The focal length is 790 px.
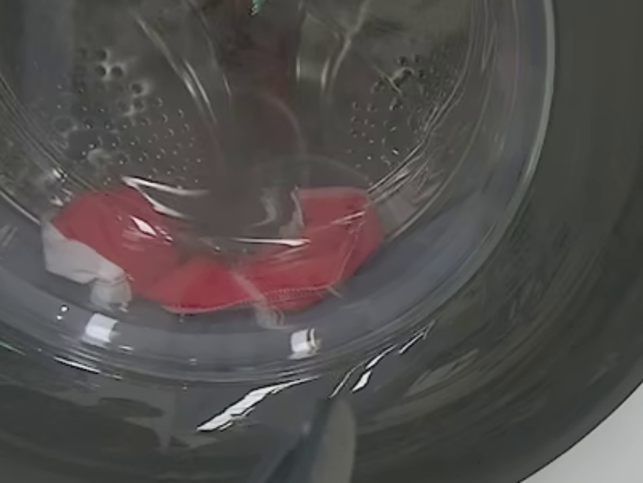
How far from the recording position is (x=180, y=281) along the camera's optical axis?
464 millimetres

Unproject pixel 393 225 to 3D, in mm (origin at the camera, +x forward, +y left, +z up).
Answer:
(452, -42, 8)

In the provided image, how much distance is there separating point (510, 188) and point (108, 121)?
0.218m

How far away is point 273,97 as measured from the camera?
44.4 centimetres

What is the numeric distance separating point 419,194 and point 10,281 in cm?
20.8

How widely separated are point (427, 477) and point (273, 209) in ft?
0.576

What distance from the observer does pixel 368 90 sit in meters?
0.428

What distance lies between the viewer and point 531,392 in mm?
377

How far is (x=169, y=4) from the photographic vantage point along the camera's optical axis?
42.6cm

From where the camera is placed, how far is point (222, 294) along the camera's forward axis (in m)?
0.460

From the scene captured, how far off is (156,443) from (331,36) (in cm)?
22.4

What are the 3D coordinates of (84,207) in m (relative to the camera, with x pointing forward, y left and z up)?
(0.465, 0.124, 0.015)

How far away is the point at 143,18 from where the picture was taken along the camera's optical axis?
0.431m

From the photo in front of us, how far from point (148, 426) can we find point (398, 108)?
0.208m

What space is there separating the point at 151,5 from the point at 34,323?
0.167 m

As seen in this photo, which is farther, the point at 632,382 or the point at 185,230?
the point at 185,230

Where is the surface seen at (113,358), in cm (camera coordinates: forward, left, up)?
(43.0, 10.4, -6.2)

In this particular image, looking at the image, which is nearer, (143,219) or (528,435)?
(528,435)

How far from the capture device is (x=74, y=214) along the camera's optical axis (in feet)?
1.519

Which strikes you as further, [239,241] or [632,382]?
[239,241]

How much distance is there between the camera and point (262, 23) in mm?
424
